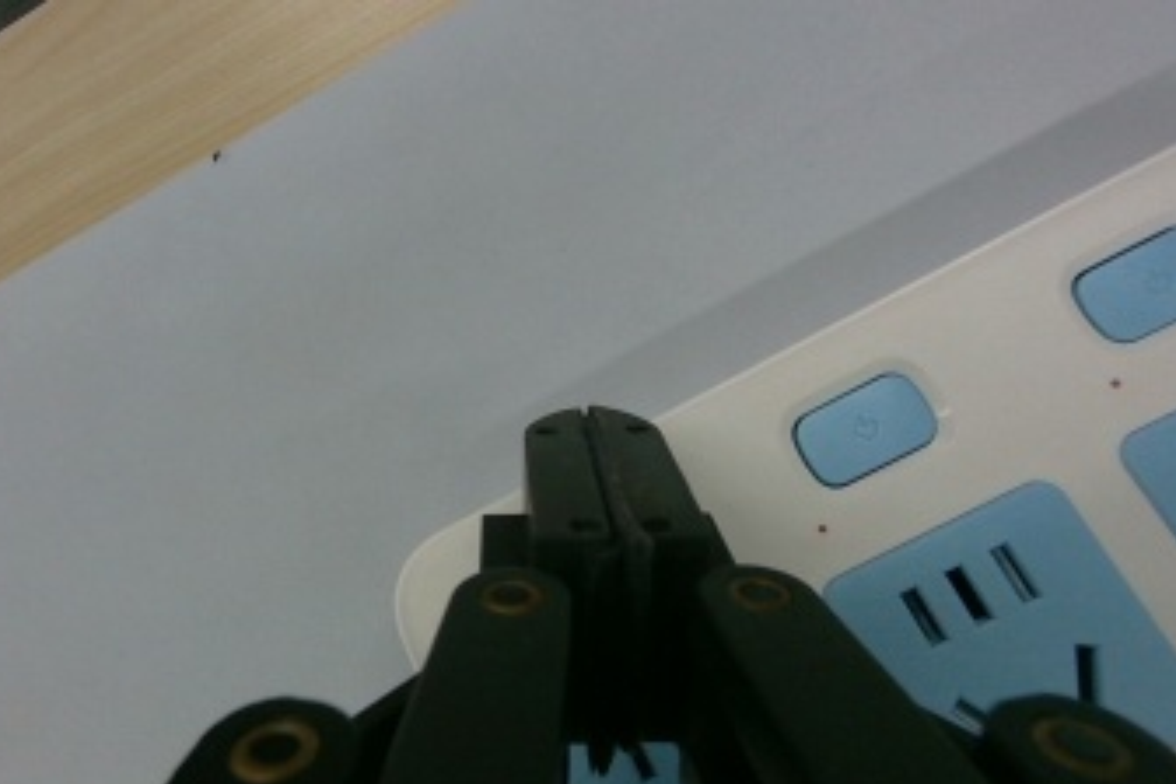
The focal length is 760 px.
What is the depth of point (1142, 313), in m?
0.100
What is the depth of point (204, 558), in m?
0.158
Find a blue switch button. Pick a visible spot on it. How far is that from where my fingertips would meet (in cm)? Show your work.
Where the fingertips would meet: pixel (589, 471), depth ≈ 11.4 cm
Blue switch button: pixel (866, 428), depth ≈ 10.5 cm
Ahead = object depth − fingertip depth = 10.5 − 11.4 = -0.9 cm
Right of the fingertips ≈ 3.8 cm
Down from the fingertips ≈ -0.6 cm
Total distance = √(ahead² + right² + down²) = √((-0.9)² + 3.8² + (-0.6)²) = 4.0 cm
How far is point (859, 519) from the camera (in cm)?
10.3
